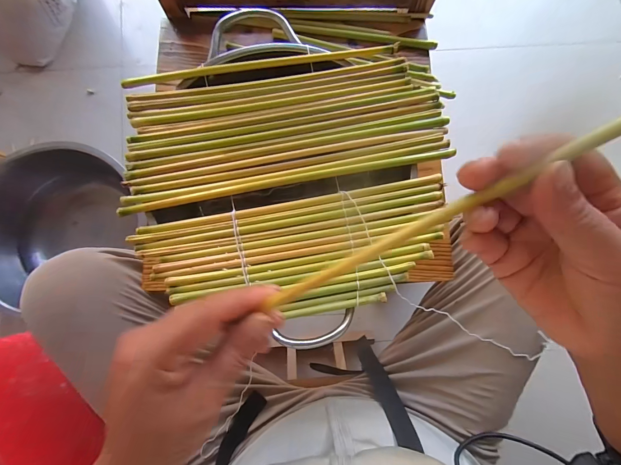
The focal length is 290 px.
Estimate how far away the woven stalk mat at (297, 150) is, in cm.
29.6
